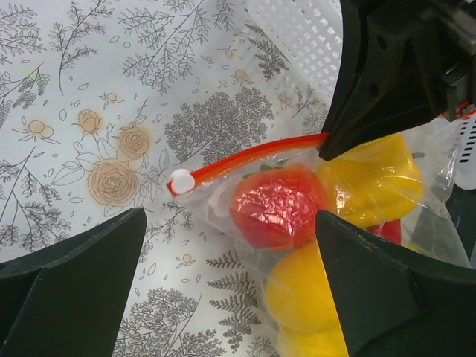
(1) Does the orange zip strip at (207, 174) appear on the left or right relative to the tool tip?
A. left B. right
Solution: A
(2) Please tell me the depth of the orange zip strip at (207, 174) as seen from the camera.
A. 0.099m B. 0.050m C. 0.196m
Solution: C
